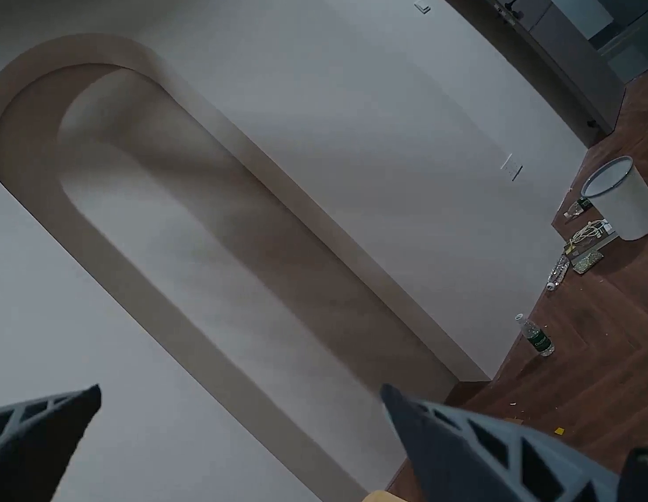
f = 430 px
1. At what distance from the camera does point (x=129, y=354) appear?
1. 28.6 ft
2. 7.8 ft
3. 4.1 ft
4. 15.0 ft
3.
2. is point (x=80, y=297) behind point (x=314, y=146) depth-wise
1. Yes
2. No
2.
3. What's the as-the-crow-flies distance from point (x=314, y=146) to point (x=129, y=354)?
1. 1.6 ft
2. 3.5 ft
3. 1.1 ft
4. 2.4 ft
2.
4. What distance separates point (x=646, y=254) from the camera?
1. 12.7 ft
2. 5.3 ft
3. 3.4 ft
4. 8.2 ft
2.
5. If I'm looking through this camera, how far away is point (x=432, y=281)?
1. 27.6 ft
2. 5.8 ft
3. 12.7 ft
2.
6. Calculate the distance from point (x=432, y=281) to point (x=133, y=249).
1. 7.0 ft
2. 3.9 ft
2.
